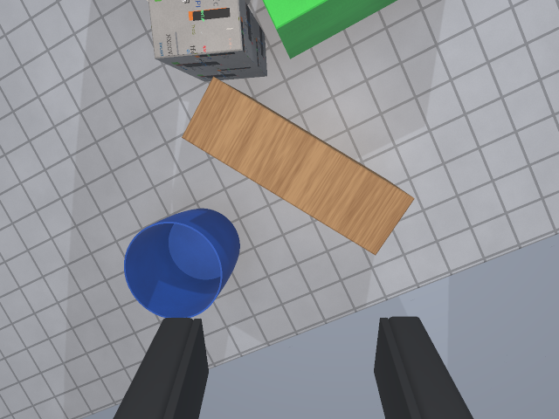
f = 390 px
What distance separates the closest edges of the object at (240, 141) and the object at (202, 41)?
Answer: 0.6 in
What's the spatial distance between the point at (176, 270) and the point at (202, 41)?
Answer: 8.7 in
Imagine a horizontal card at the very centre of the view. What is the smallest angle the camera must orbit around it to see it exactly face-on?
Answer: 12 deg
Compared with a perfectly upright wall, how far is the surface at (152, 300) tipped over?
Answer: 0 deg
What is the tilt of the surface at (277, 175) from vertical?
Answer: 90 deg
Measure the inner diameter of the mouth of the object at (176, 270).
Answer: 3.0 in
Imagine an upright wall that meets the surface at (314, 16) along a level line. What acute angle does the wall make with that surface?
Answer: 0 deg
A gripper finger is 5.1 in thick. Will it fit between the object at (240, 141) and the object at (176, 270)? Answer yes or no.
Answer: No
